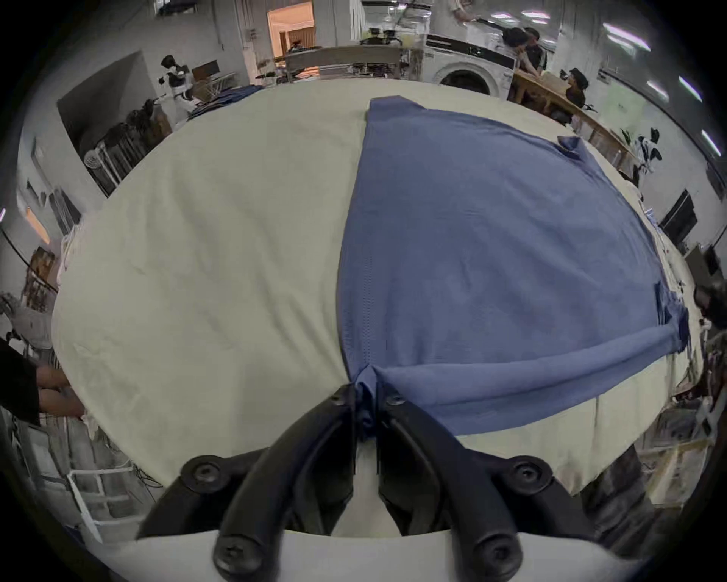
Query: Tell me how far into the scene the point at x=464, y=141 sits, measured from the camera.
Result: Approximately 23.2 centimeters.
Query: Need depth of the point at x=390, y=108 from the camera.
Result: It's roughly 26.0 centimeters from the lens.
Query: distance camera the point at x=300, y=125
Result: The point at x=300, y=125 sits about 25.8 centimeters away.
Query: Seen from the camera, which is farther off, the point at x=322, y=177 or the point at x=537, y=171?
Result: My answer is the point at x=537, y=171.
Query: is the point at x=458, y=357 closer than 10 centimeters to the camera
Result: No
Query: Give me the range from the camera to the point at x=312, y=110.
Result: 29.7 centimeters from the camera.
Query: Distance of the point at x=458, y=357 relative to the point at x=312, y=110?
Result: Roughly 44.1 centimeters in a straight line.
